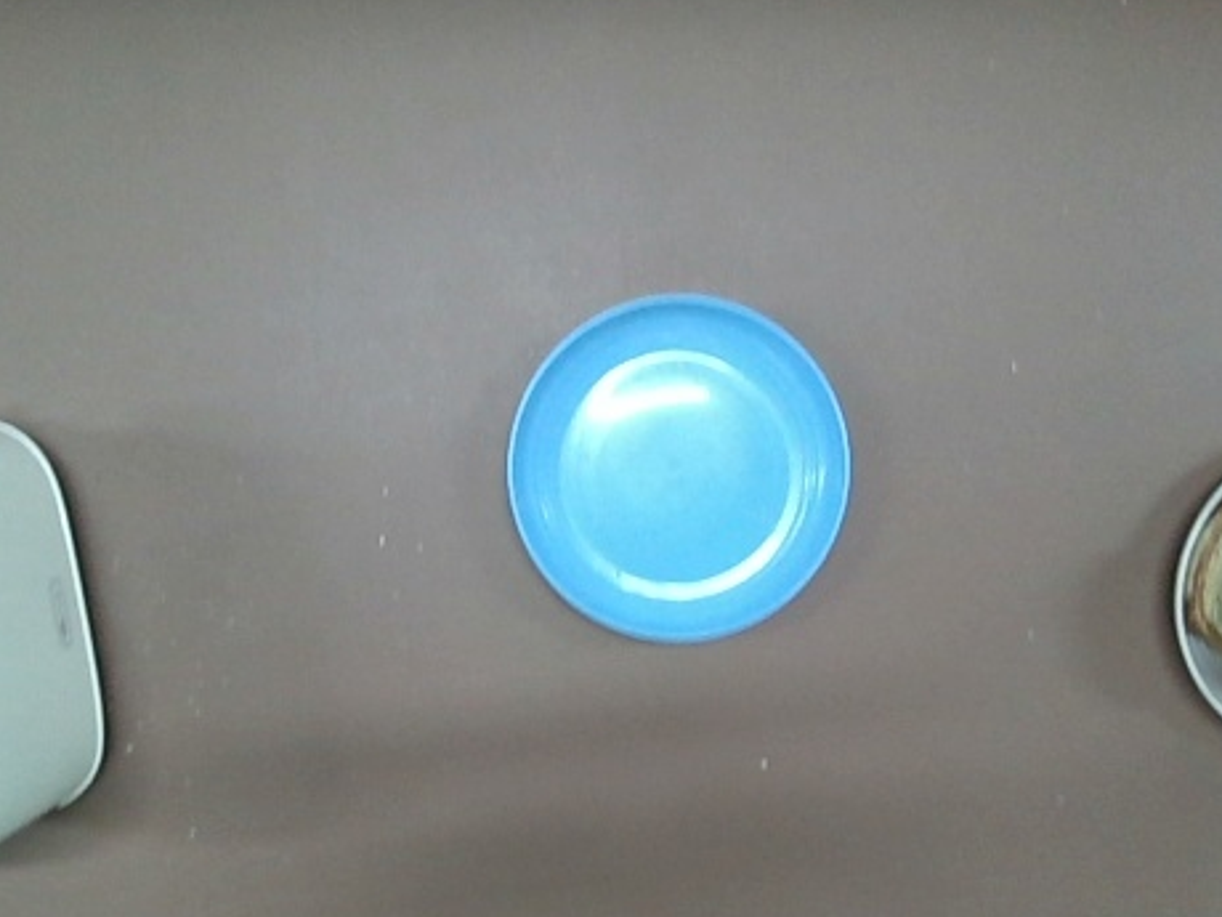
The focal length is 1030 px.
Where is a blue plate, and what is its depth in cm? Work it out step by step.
Pixel: (678, 442)
Endpoints: (678, 296), (678, 641)
Span in the image = 641 - 296 = 345 px
True span ≈ 20.0 cm
Depth = focal length * true span / span in the image = 1030 * 20.0 / 345 = 59.7 cm
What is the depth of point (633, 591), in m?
0.610
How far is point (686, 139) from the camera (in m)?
0.598
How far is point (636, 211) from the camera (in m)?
0.600
